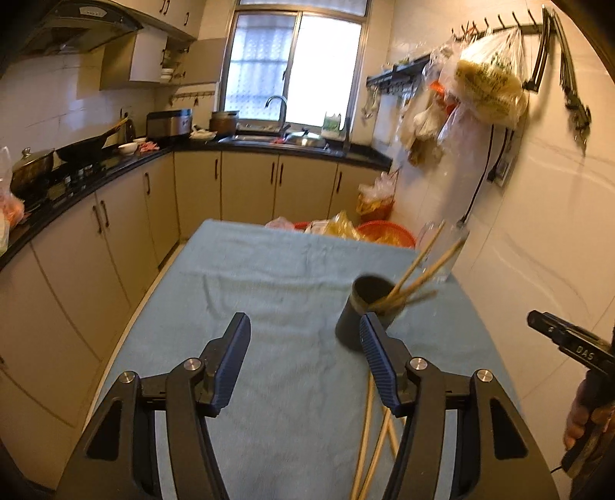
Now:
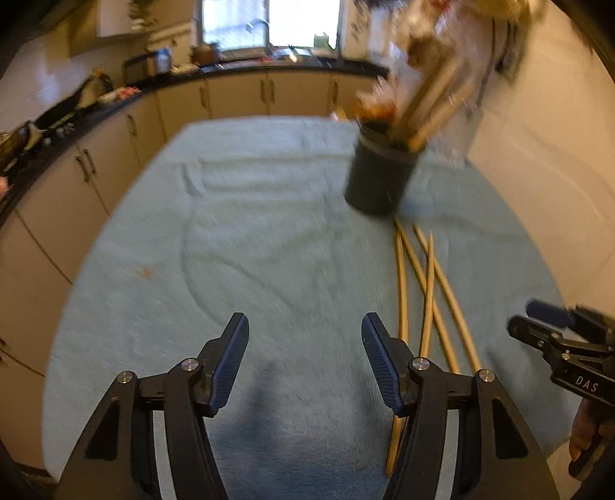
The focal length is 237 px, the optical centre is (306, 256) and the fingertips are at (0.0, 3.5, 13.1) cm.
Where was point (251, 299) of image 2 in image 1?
[262, 413]
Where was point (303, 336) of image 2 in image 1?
[298, 439]
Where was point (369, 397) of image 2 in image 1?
[336, 477]
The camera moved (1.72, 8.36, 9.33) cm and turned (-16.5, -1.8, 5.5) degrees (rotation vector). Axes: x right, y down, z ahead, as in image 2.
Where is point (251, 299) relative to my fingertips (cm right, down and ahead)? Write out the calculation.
Same point in image 1: (262, 413)
Lens distortion: too large to triangulate
Depth ≈ 19.4 cm
Right of the camera ≈ -4.6 cm
Down from the camera ≈ 3.7 cm
Offset = (right, down, depth) - fingertips = (-4.6, 3.7, 19.4) - (0.0, 3.5, 13.1) = (-4.6, 0.2, 6.3) cm
Would closing now pinch that exact spot? no
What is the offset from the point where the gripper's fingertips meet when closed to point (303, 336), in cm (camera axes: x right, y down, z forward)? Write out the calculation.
Same point in image 1: (298, 439)
Lens distortion: too large to triangulate
Depth ≈ 17.7 cm
Right of the camera ≈ -0.2 cm
Down from the camera ≈ 6.2 cm
Offset = (right, down, depth) - fingertips = (-0.2, 6.2, 17.7) - (0.0, 3.5, 13.1) = (-0.2, 2.7, 4.6) cm
Would closing now pinch that exact spot? no
